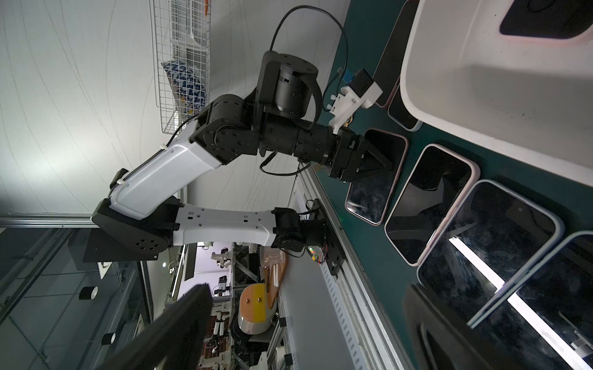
Measured from the fingertips, the phone seen at column 443, row 176 is 25 cm away.
